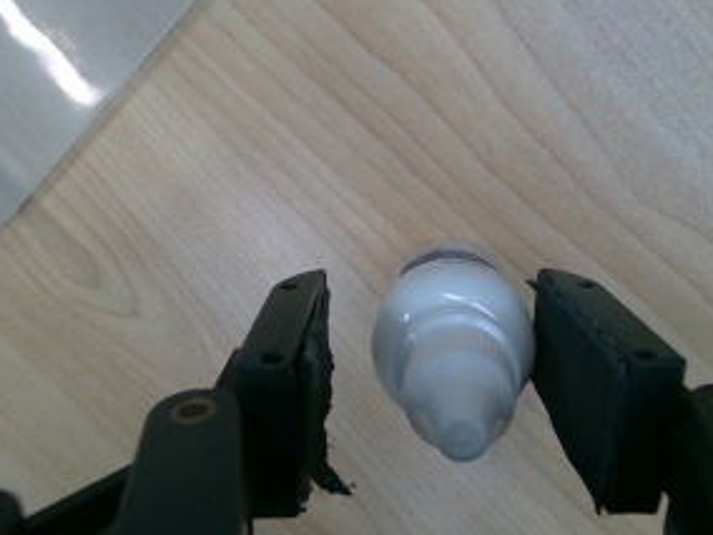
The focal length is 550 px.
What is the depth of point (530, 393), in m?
0.150
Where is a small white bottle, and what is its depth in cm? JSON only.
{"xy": [455, 357], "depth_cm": 7.4}
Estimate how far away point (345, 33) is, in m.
0.138
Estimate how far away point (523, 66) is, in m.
0.136
